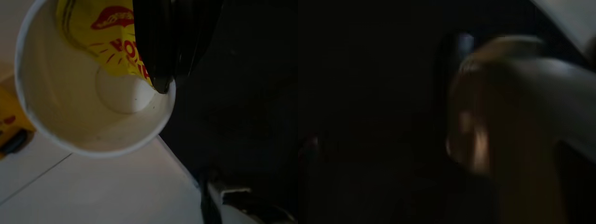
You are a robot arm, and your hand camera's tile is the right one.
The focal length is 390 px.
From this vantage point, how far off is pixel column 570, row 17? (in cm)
58.7 cm.
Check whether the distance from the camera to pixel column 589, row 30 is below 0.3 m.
No
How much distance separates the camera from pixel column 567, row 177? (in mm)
Maybe 85 mm.
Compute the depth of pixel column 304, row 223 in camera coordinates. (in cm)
Somewhere near 9.5 cm.
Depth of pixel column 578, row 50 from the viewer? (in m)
About 0.587 m.
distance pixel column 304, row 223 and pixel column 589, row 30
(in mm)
Best guess: 566 mm.
